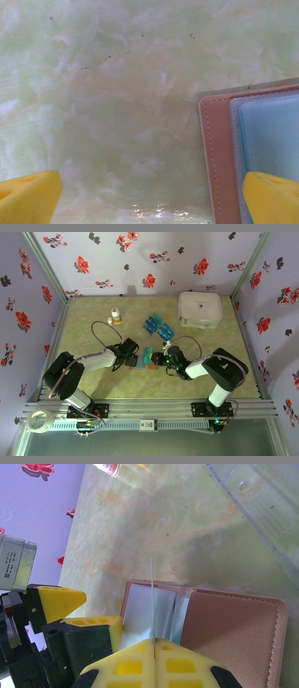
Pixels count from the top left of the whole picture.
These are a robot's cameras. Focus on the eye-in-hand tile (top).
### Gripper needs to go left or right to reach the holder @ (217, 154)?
Right

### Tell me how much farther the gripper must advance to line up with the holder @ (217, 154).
Around 1.1cm

